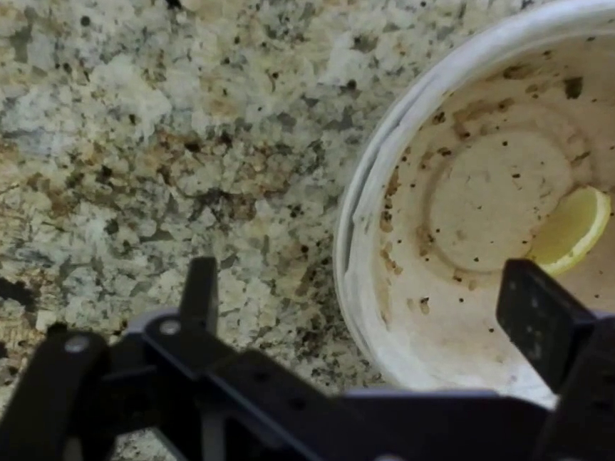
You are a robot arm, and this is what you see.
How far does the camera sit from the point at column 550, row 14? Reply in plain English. That's 20.8cm.
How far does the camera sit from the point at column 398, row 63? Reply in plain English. That's 27.1cm.
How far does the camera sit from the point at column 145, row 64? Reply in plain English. That's 25.0cm.
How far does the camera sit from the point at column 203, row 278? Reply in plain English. That's 13.9cm.
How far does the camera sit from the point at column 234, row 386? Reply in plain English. That's 8.7cm.
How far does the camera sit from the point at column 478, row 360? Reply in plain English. That's 29.6cm.
